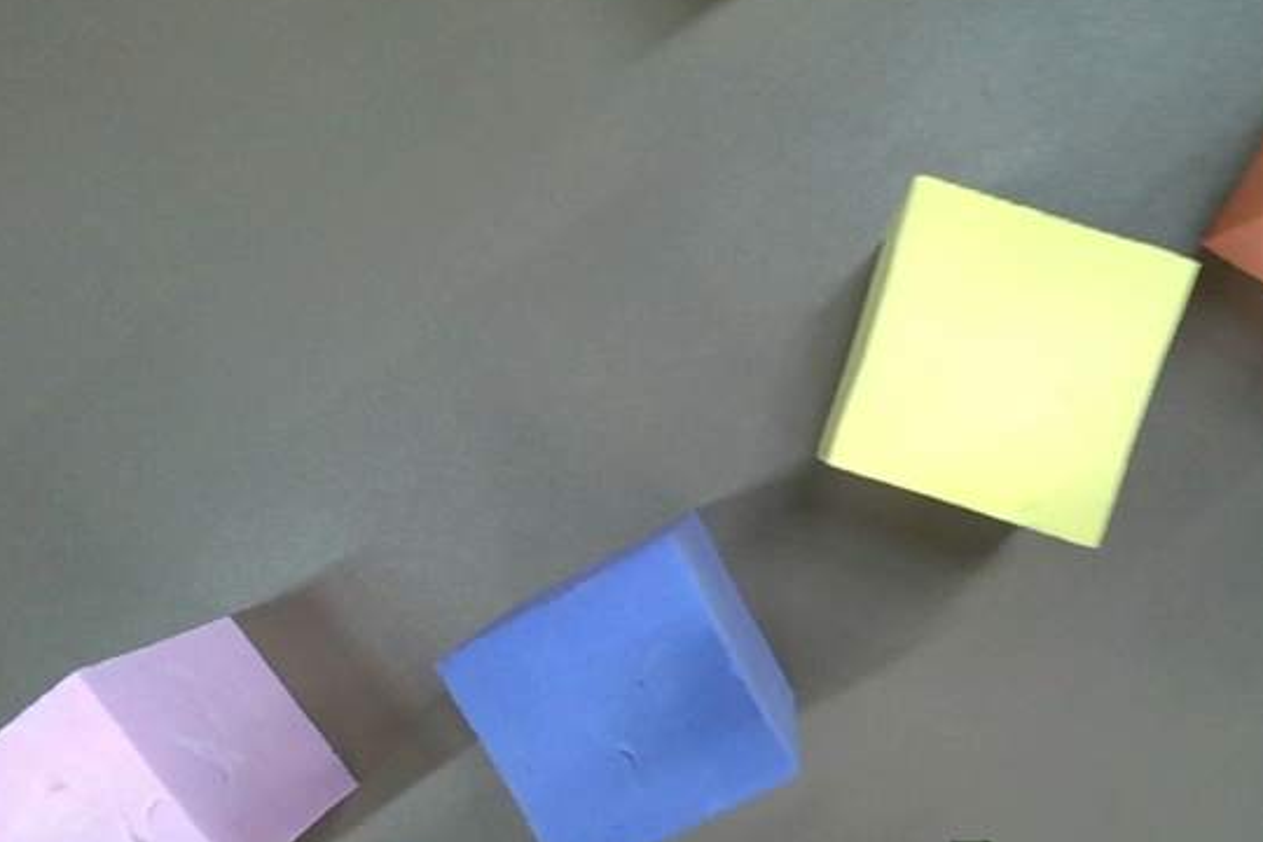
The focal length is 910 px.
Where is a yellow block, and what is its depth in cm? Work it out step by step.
Pixel: (1013, 356)
Opposite edges: (961, 506), (1053, 216)
Size in the image = sqrt((1053 - 961)**2 + (506 - 216)**2) = 304 px
Physical size ~ 6.1 cm
Distance = focal length * physical size / size in the image = 910 * 6.1 / 304 = 18.3 cm
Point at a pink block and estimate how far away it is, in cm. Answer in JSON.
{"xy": [141, 794], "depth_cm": 20.5}
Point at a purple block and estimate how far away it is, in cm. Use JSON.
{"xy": [620, 693], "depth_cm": 19.4}
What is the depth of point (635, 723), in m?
0.20
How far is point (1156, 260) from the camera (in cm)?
18.1
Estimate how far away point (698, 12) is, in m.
0.24
